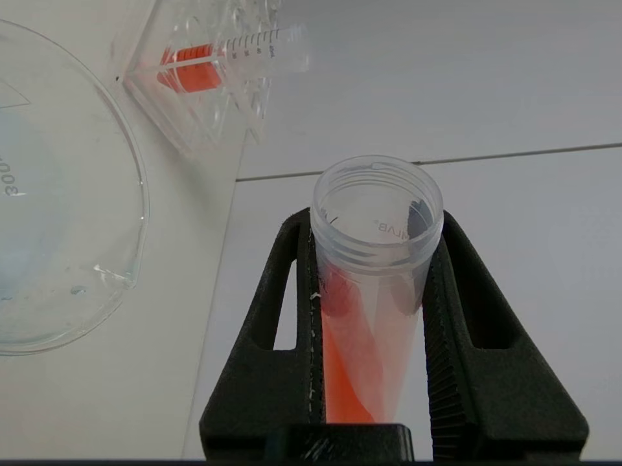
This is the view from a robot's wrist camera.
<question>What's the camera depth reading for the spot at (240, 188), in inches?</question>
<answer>around 17.8 inches</answer>
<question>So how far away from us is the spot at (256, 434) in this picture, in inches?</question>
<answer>around 2.7 inches</answer>
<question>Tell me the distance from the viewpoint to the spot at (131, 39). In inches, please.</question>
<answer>around 12.0 inches</answer>
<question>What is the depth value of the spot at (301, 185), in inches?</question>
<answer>around 17.0 inches</answer>
